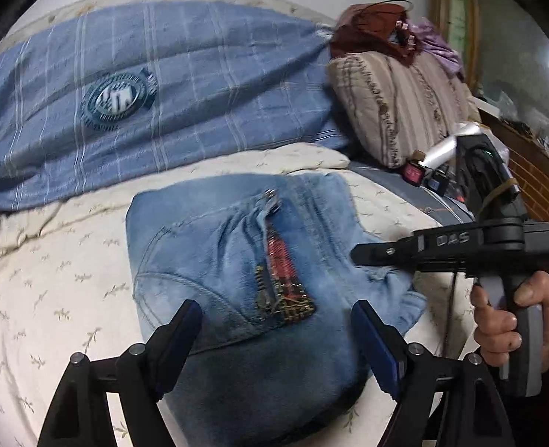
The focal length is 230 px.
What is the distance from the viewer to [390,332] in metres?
0.078

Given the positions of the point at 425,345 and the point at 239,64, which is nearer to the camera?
the point at 425,345

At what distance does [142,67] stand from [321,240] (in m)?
0.465

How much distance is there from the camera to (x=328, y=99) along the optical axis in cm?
54.5

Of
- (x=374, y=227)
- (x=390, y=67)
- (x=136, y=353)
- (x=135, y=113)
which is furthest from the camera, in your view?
(x=390, y=67)

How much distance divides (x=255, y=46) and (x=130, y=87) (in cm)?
29.8

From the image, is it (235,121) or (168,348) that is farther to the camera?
(235,121)

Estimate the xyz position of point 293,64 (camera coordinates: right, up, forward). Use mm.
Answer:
(47, 398, 470)

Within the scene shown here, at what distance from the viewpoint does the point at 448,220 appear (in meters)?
0.382

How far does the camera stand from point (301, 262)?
15.1 centimetres

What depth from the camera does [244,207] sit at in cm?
17.8

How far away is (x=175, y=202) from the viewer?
183 mm

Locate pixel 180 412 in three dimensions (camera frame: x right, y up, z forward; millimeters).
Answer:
(-48, -94, 79)

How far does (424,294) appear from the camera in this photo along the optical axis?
20.9 cm

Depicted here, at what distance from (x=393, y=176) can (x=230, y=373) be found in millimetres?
573

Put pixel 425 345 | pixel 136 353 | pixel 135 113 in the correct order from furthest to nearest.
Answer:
pixel 135 113 → pixel 425 345 → pixel 136 353

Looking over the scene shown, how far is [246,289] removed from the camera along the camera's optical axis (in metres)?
0.128

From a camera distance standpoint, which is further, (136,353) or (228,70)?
(228,70)

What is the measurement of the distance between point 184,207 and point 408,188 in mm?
492

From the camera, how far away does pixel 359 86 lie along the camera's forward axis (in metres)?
0.427

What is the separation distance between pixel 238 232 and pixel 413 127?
55.9 cm

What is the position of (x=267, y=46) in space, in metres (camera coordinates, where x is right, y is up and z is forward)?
(-0.017, 0.437, 0.436)
